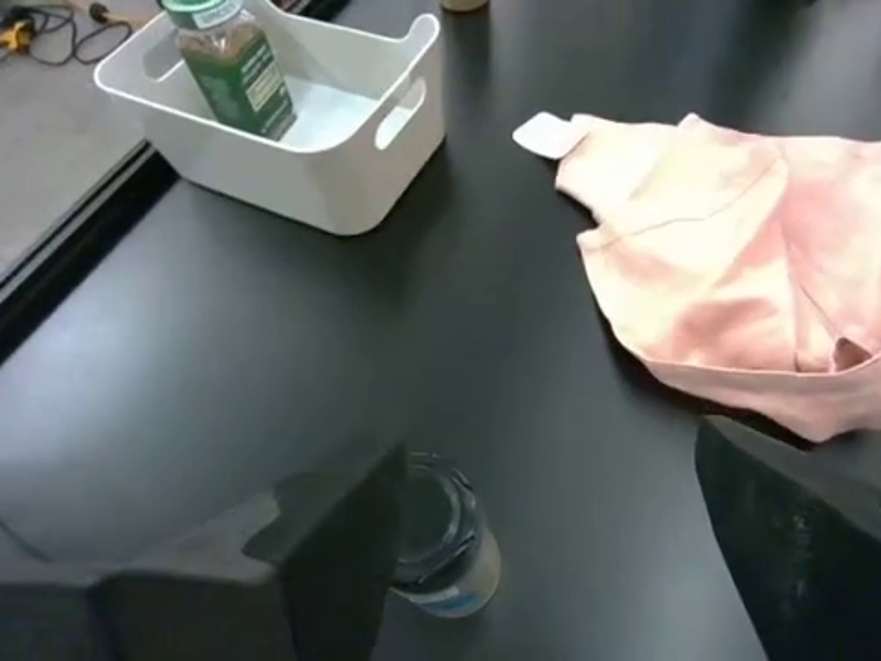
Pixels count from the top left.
> Suppose you drive the end effector forward by 20 centimetres. Would you still come up short of the green-lidded jar?
yes
> how far left-right is the green-lidded jar relative to the hand
left by 18.7 centimetres
